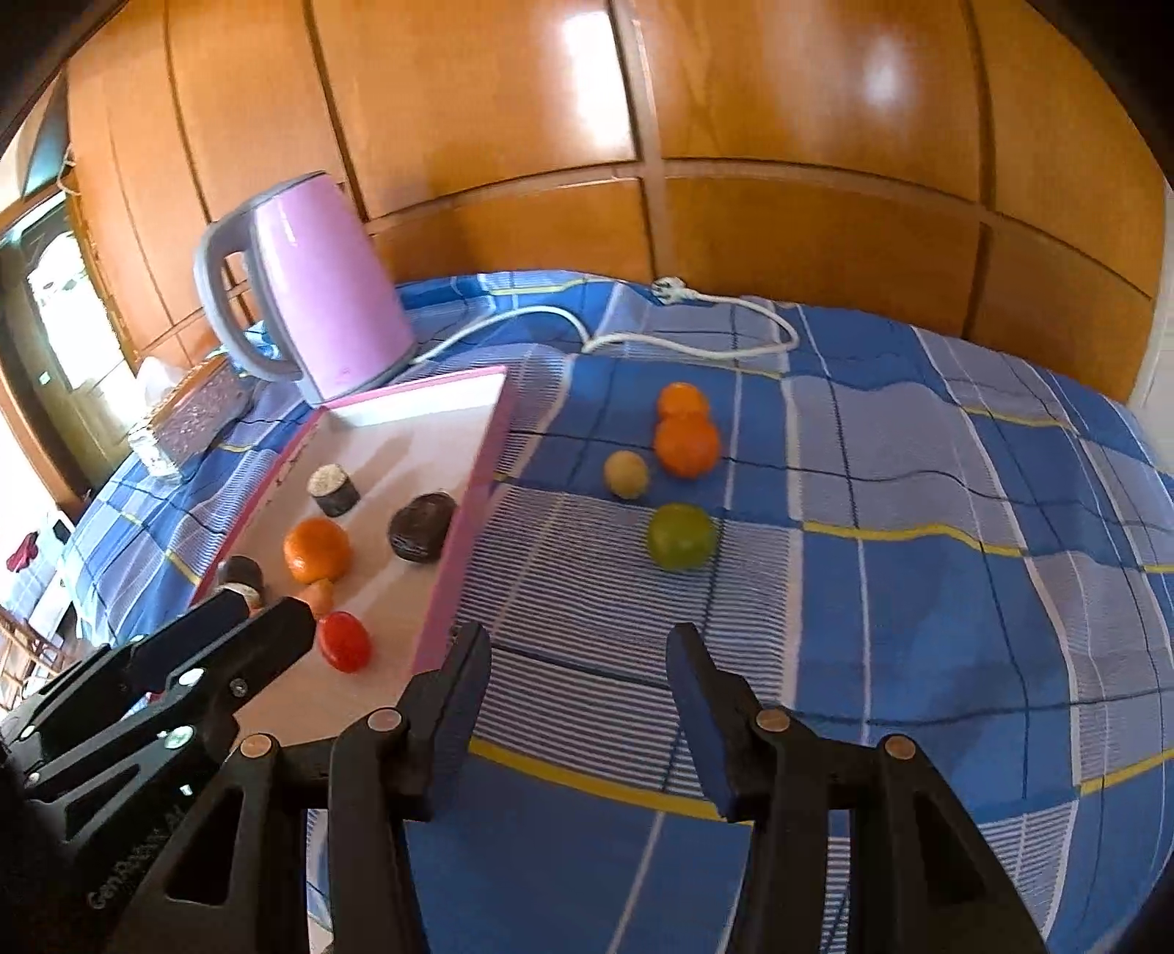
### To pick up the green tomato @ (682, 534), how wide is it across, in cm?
3.3 cm

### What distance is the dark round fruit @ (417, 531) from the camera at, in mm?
226 mm

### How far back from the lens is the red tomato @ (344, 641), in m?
0.186 m

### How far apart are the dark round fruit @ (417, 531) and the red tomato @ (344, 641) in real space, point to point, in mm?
69 mm

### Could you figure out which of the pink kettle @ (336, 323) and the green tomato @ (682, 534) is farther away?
The pink kettle

